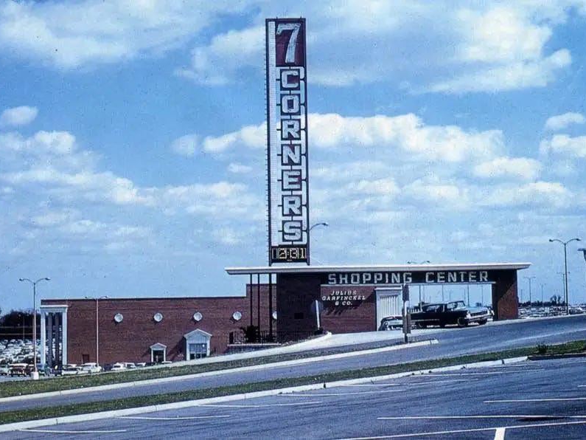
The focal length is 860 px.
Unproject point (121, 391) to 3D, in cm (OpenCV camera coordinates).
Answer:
(-584, 583, 2914)

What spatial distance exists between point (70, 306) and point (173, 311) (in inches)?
365

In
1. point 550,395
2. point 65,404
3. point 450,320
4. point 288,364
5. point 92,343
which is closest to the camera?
point 550,395

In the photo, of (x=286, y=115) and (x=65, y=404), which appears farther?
(x=286, y=115)

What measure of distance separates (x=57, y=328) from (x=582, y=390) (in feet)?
219

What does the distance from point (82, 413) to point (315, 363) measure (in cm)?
1578

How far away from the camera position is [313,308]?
53722mm

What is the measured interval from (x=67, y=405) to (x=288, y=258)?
112 feet

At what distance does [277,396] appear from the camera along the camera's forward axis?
22.6 m

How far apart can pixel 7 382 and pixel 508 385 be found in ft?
96.6

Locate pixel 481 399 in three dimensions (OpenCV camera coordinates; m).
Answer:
(3.84, 3.64, 17.58)

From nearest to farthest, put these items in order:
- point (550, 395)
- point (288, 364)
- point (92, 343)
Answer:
point (550, 395)
point (288, 364)
point (92, 343)

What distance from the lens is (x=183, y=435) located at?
15.3 m

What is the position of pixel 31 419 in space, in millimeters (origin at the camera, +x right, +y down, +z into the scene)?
(-5926, 4516, 19358)

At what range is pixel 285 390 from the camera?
76.1 ft

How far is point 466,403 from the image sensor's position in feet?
55.7

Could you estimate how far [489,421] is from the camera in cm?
1406

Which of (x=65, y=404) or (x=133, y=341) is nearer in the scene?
(x=65, y=404)

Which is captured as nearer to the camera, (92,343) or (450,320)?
(450,320)

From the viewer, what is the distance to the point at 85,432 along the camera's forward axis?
1706 cm

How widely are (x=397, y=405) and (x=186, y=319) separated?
201ft

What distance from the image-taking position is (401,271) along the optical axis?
59.6 m

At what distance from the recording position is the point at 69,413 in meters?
20.0
